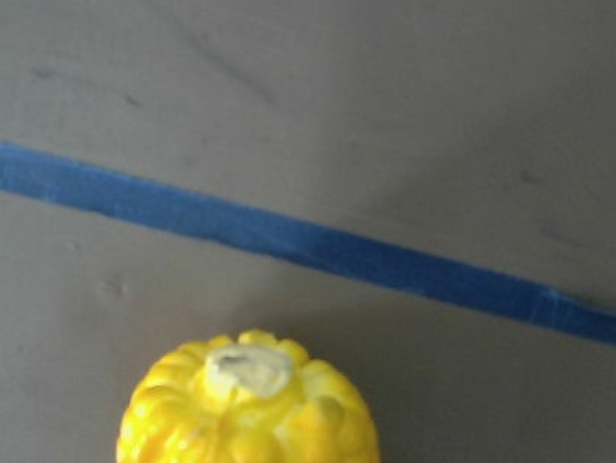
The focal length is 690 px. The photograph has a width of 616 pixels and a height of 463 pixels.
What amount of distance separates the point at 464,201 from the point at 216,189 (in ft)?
0.172

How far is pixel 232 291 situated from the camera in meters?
0.149

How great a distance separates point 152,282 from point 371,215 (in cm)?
4.9

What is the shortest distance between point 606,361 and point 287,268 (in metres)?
0.078

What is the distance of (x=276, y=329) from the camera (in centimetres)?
15.2

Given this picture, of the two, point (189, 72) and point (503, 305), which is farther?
point (503, 305)

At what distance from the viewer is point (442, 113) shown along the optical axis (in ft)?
0.467

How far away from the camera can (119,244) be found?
143 mm

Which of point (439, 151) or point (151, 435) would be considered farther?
point (439, 151)

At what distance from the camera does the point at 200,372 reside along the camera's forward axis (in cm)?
12.8

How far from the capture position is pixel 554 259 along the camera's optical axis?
0.508ft

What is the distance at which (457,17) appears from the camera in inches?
5.40

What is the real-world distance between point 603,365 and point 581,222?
0.036 m

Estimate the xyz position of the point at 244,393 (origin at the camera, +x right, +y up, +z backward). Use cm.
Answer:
(-1.1, -2.9, -12.2)

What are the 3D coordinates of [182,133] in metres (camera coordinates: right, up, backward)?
(-0.025, 0.020, -0.138)

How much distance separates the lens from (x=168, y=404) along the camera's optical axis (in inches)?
4.83

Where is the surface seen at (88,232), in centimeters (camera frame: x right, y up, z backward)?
(-4.6, 0.0, -14.1)

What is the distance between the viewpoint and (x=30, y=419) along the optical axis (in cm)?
15.3

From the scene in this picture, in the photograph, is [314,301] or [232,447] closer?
[232,447]

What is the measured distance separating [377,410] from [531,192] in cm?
6.0

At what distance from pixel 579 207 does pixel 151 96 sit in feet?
0.305
